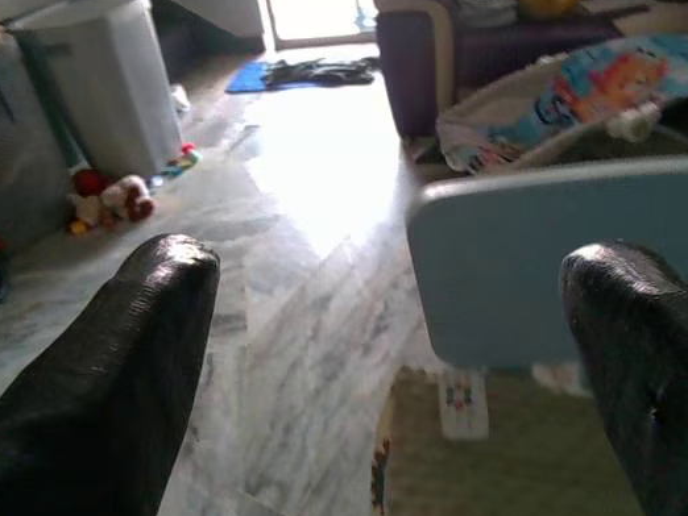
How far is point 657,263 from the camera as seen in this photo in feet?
0.281

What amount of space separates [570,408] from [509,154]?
970mm

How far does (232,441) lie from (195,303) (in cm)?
103.5

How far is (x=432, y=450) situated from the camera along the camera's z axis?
0.490 meters

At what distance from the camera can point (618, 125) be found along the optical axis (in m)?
1.182

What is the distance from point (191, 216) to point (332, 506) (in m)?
0.998

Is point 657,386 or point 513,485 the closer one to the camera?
point 657,386

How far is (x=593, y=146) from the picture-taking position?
1229mm

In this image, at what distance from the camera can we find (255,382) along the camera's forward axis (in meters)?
1.141

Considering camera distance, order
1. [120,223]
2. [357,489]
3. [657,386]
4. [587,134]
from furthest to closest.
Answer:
[120,223] > [587,134] > [357,489] > [657,386]

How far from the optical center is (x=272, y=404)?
3.584 feet

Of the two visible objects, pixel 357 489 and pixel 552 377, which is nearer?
pixel 552 377

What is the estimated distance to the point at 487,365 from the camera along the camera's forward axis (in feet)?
1.731

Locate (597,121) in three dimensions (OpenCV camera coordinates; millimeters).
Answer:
(571, -306, 1187)

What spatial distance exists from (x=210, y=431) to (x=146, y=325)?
107.4 cm

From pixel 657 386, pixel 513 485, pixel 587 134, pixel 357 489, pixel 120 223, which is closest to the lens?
pixel 657 386

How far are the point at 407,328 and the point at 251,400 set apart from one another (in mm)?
366

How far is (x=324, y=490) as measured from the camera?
94.9 centimetres

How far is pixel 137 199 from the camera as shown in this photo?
5.448ft

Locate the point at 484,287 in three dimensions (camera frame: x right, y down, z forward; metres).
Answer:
(0.126, 0.027, 0.481)

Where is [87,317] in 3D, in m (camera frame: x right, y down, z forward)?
(-0.034, 0.008, 0.072)

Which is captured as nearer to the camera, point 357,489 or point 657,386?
point 657,386

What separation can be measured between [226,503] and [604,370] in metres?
0.994
